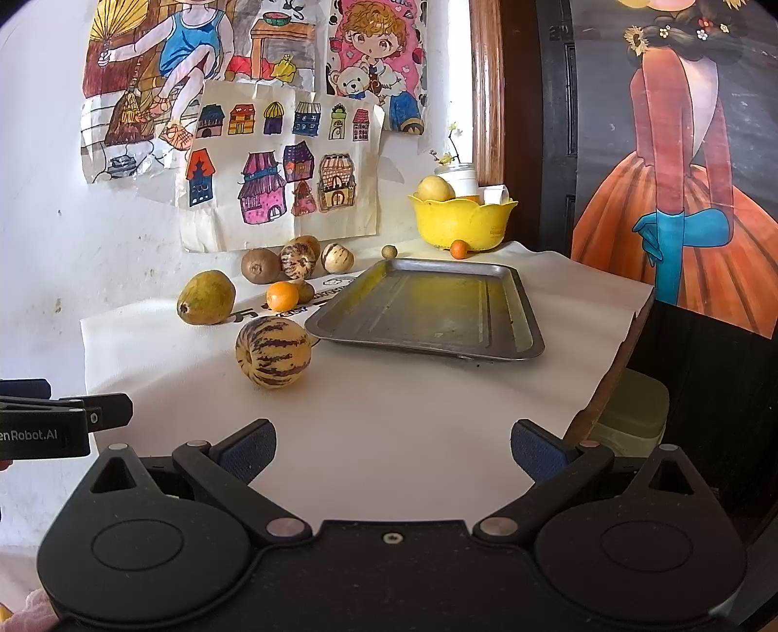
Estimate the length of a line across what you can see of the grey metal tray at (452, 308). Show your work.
True size: about 20.4 cm
Edges: (336, 297), (533, 316)
Apparent size = sqrt((533 - 336)^2 + (316 - 297)^2) = 198 px
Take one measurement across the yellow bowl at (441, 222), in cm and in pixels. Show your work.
True size: about 16.7 cm
Edges: (416, 221), (506, 226)
Apparent size = sqrt((506 - 416)^2 + (226 - 221)^2) = 90 px
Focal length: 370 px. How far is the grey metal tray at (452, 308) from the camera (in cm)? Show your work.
Distance = focal length * true size / apparent size = 370 * 20.4 / 198 = 38.1 cm
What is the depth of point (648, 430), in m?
0.563
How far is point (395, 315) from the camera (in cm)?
37.6
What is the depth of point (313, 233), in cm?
58.0
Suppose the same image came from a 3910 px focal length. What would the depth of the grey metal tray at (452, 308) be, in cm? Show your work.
Distance = focal length * true size / apparent size = 3910 * 20.4 / 198 = 402.8 cm
